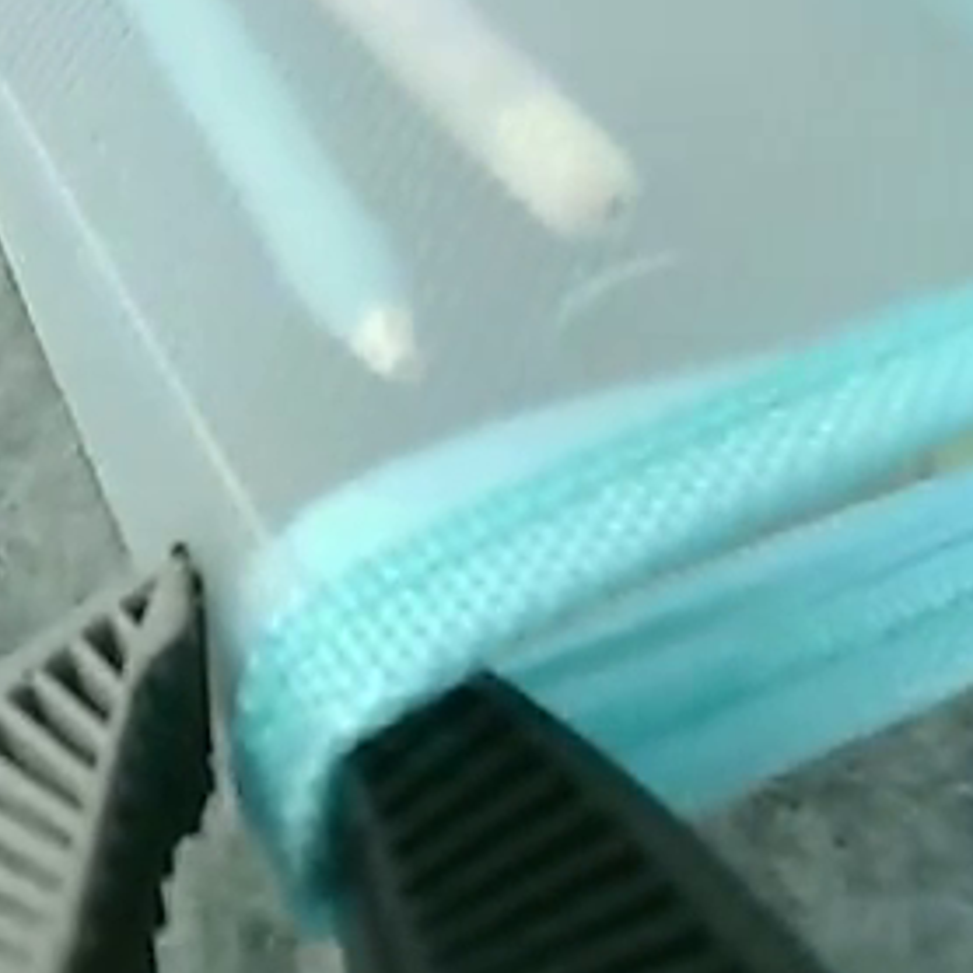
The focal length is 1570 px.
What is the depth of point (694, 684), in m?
0.129
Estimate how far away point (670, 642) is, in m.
0.127
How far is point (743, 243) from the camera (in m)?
0.197
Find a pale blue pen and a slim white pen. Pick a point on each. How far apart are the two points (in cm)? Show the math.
Pale blue pen: at (330, 257), depth: about 19.5 cm
Slim white pen: at (418, 22), depth: about 21.8 cm
Gap in the image plane: about 3.6 cm
Depth gap = 21.8 - 19.5 = 2.3 cm
Distance = sqrt(gap in the image plane^2 + depth gap^2) = sqrt(3.6^2 + 2.3^2) = 4.3 cm
